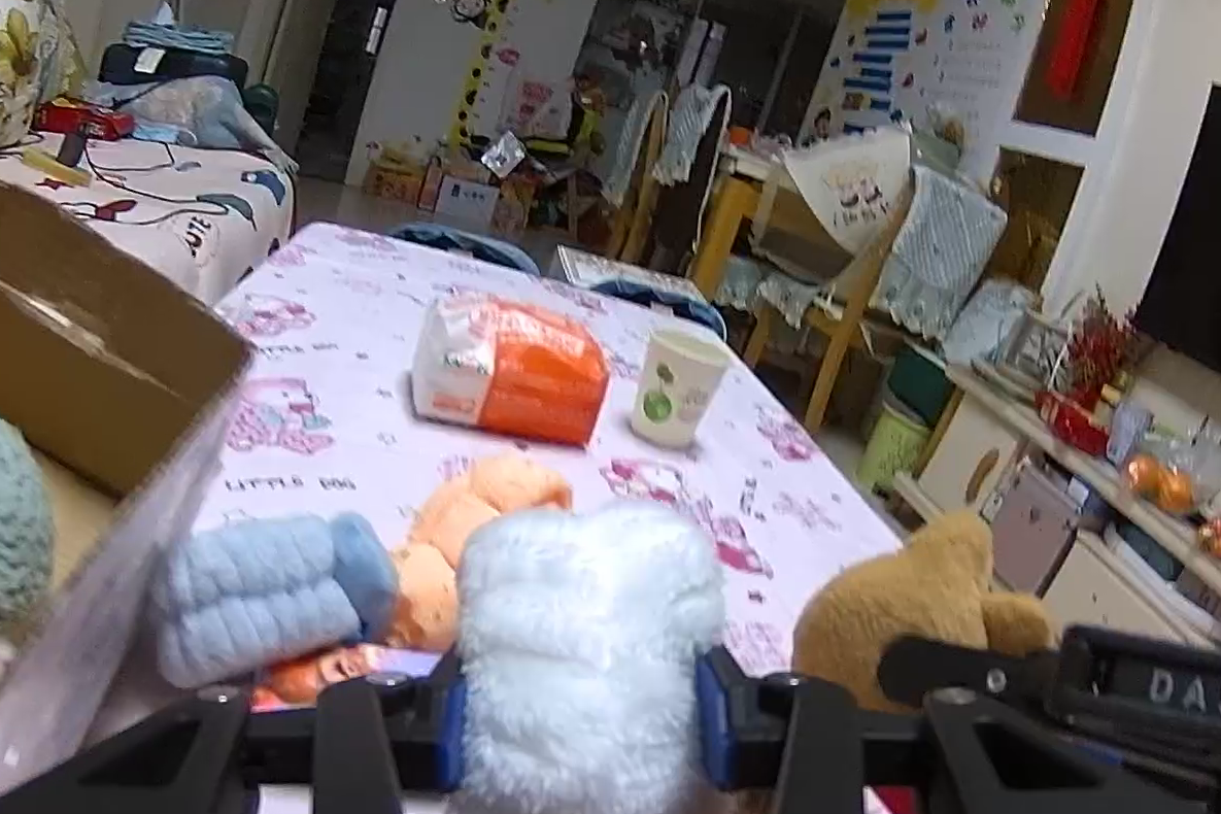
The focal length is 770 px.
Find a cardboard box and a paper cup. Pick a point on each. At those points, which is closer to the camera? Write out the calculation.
Cardboard box: pixel (31, 319), depth ≈ 23.0 cm
Paper cup: pixel (680, 386), depth ≈ 54.3 cm
Compare the depths: 23.0 < 54.3
Answer: cardboard box
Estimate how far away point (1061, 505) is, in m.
1.26
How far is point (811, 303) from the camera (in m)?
1.94
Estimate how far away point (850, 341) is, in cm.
189.7
